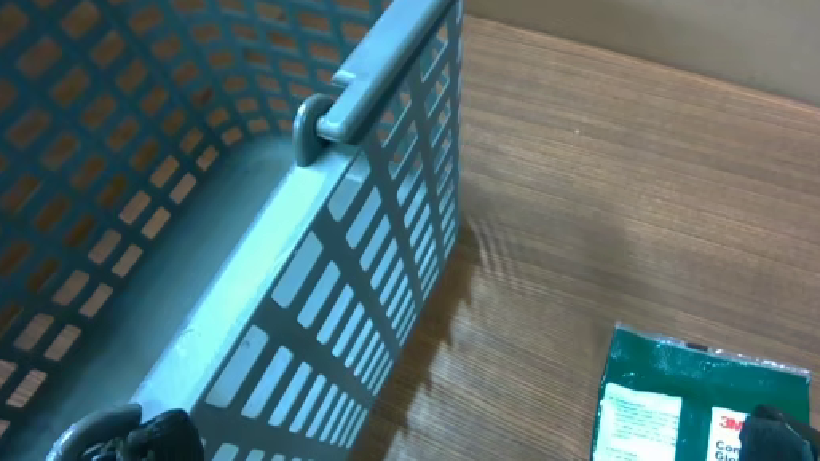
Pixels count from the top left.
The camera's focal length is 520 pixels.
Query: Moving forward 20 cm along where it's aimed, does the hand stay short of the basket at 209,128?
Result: Yep.
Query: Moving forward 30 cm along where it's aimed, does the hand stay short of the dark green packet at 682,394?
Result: Nope.
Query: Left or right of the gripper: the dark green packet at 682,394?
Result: Right.
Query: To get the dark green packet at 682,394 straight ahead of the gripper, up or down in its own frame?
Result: Down.
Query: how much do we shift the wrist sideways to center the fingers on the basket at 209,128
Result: Left: 22.4 cm.
